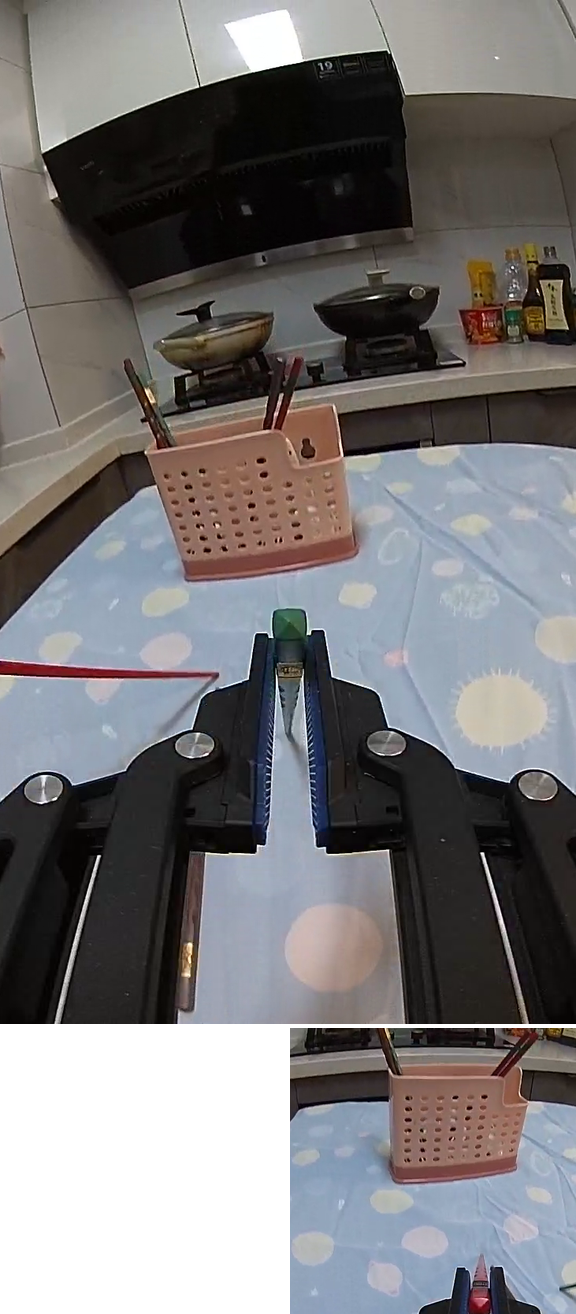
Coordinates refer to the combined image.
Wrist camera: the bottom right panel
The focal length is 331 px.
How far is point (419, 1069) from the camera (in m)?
0.410
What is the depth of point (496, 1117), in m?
0.427
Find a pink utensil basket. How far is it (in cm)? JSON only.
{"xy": [457, 1127], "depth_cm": 41.3}
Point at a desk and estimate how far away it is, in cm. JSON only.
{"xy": [350, 1229], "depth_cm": 34.6}
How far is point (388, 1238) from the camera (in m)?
0.345
